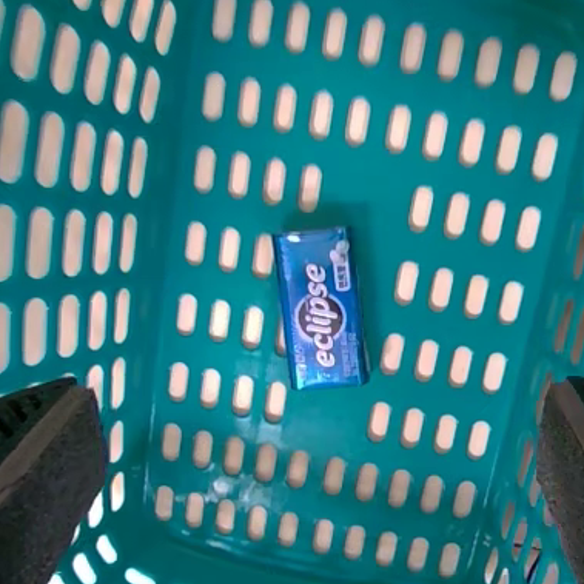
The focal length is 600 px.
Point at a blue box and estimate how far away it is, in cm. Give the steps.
Position in the image: (318, 273)
Edge pixels: (311, 231), (330, 385)
Span in pixels = √((330 − 311)² + (385 − 231)²) = 155 px
Real span ≈ 7.4 cm
Distance from the camera = focal length × real span / span in pixels = 600 × 7.4 / 155 = 28.6 cm
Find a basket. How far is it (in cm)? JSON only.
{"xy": [570, 170], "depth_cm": 28.9}
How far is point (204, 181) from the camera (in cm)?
29.9
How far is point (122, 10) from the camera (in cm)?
23.3
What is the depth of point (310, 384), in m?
0.294
